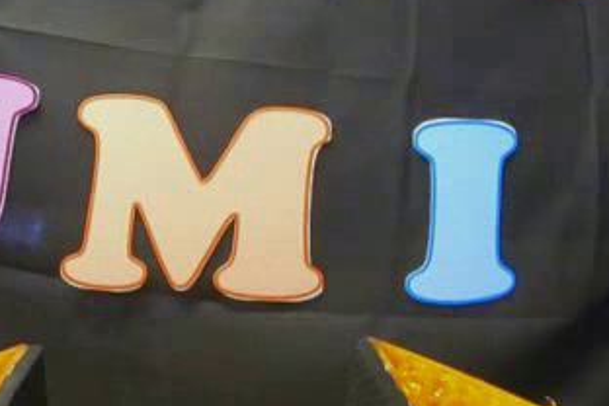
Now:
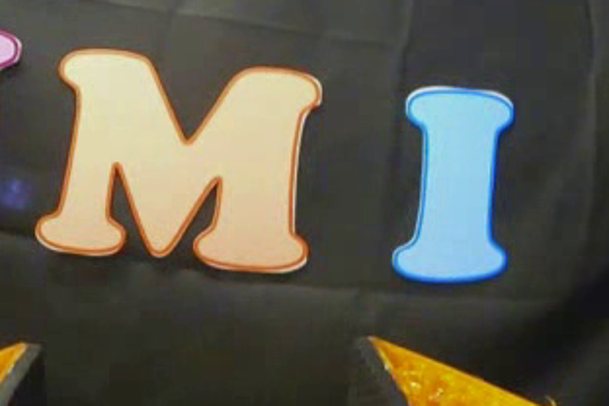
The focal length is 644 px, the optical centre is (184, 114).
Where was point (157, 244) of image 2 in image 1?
[178, 279]
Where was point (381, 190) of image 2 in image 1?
[393, 219]
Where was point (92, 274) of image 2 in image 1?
[117, 309]
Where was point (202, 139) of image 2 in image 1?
[217, 177]
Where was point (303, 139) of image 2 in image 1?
[315, 174]
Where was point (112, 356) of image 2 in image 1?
[138, 388]
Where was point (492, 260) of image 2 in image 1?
[502, 281]
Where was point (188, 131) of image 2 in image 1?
[204, 170]
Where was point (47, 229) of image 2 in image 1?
[71, 267]
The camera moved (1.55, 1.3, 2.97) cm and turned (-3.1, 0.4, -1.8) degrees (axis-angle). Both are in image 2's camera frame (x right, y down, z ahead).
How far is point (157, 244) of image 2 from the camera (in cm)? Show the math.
Same point in image 1: (178, 279)
Lens distortion: too large to triangulate
Depth by eye: about 84.7 cm
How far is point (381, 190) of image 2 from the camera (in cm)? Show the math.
Same point in image 1: (393, 219)
Lens distortion: too large to triangulate
Depth by eye: about 85.1 cm
